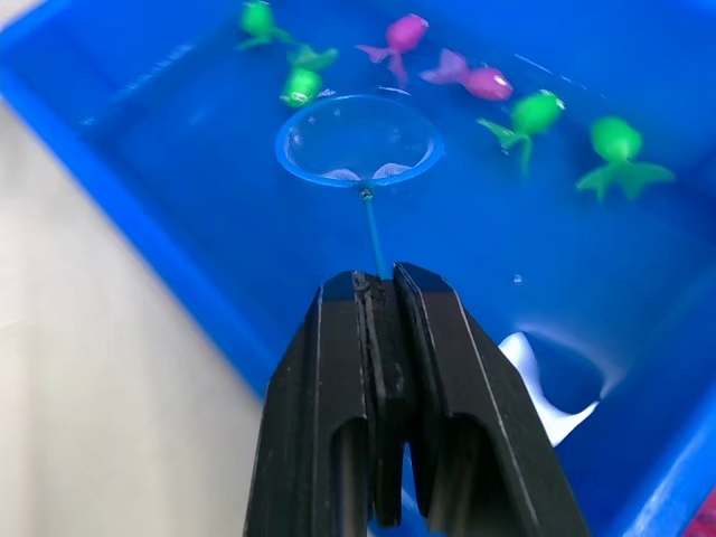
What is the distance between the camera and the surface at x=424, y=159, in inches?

About 7.3 in.

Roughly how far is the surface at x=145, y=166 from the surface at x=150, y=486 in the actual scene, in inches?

6.1 in

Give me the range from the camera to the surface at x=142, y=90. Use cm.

About 24.6 cm from the camera.

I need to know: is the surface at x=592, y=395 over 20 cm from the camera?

No

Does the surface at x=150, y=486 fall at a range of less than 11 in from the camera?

Yes

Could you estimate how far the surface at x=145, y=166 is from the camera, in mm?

About 229 mm from the camera.

